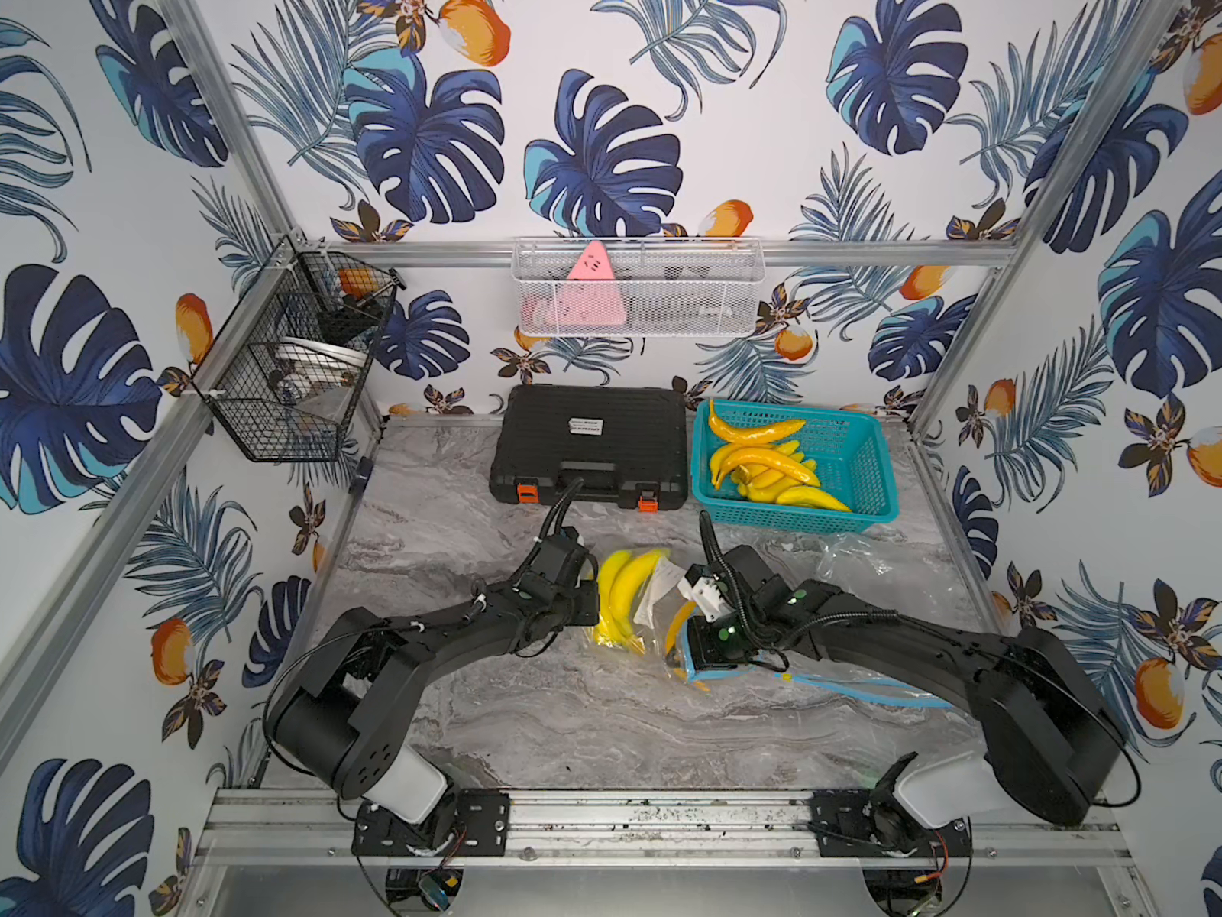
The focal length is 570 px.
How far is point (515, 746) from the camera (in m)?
0.830
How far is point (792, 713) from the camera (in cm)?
85.8
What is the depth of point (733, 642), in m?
0.737
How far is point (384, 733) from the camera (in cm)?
45.3
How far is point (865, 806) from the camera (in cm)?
76.2
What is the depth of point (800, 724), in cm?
84.8
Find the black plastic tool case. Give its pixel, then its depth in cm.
(585, 446), 110.3 cm
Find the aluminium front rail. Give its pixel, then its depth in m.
(708, 833), 0.761 m
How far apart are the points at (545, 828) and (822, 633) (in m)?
0.473
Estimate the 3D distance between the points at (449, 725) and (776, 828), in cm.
48.3
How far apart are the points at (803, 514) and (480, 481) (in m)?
0.616
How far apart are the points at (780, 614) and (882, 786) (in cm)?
24.5
